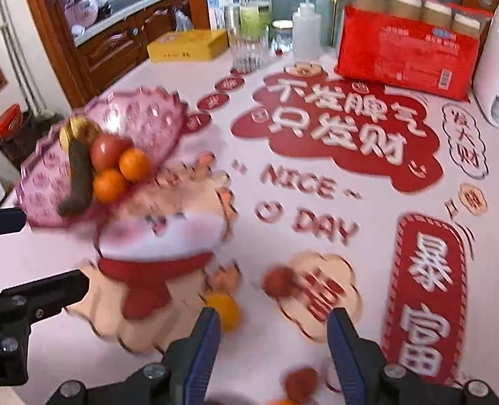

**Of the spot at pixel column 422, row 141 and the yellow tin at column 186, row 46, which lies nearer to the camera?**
spot at pixel column 422, row 141

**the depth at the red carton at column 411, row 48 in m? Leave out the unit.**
0.431

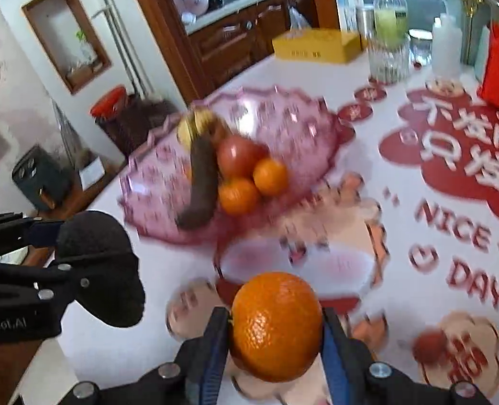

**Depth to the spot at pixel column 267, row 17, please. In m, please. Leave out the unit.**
1.541

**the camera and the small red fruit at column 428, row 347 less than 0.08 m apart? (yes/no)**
No.

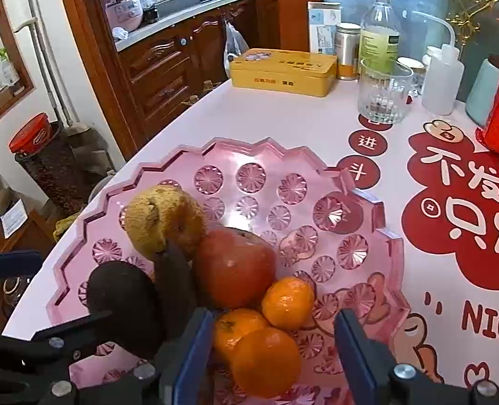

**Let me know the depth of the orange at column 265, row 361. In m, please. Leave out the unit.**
0.152

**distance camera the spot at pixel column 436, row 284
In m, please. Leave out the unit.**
0.230

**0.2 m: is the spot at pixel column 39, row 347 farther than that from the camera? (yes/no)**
No.

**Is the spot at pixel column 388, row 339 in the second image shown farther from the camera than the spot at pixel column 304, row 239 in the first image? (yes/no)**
No.

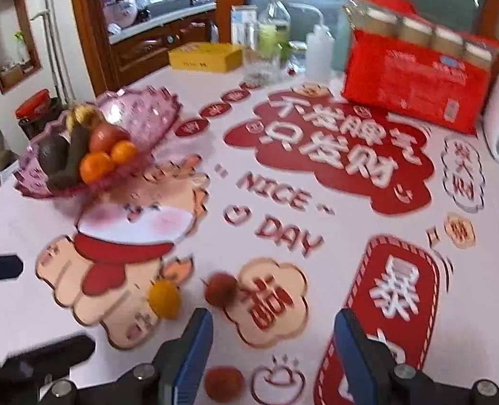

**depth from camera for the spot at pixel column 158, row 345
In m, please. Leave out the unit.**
0.235

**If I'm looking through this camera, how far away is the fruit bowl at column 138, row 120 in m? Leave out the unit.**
0.466

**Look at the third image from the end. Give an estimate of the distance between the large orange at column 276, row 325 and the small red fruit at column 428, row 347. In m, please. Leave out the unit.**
0.166

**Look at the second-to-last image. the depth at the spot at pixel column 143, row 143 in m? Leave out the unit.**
1.241

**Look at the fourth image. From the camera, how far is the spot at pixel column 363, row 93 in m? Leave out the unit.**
0.510

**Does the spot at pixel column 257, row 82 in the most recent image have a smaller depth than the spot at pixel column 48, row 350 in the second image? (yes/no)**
Yes.

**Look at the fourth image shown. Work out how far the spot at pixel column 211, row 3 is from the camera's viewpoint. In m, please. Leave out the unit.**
1.683

